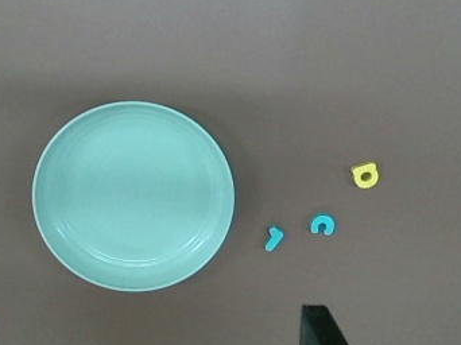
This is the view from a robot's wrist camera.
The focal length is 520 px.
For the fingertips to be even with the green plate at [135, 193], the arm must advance 36.8 cm.
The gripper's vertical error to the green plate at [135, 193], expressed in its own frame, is 4.6 cm down.
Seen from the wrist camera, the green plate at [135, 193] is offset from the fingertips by 3.7 cm to the left.
